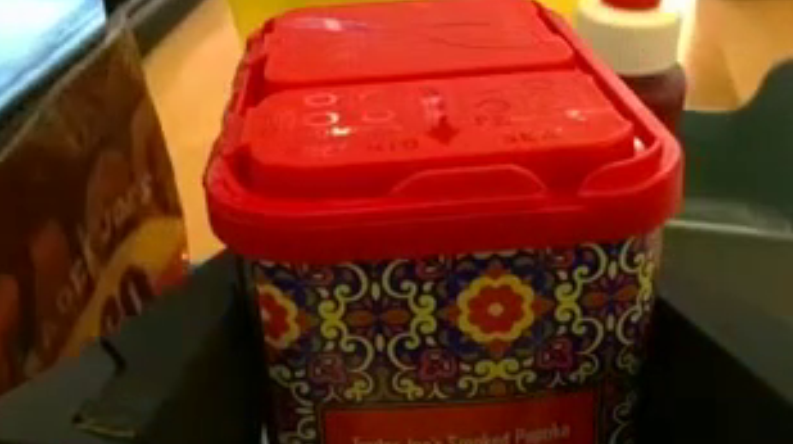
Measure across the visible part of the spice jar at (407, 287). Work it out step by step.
Real span ~ 3.9 cm
Opposite edges: (250, 287), (653, 287)
Span in the image = 653 - 250 = 403 px
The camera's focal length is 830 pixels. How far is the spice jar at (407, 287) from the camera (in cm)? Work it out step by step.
Depth = focal length * real span / span in the image = 830 * 3.9 / 403 = 8.0 cm
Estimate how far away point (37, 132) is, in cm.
11.6
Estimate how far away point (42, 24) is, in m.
2.797
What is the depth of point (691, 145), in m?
0.288
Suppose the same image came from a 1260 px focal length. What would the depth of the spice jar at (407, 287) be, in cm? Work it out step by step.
Depth = focal length * real span / span in the image = 1260 * 3.9 / 403 = 12.2 cm
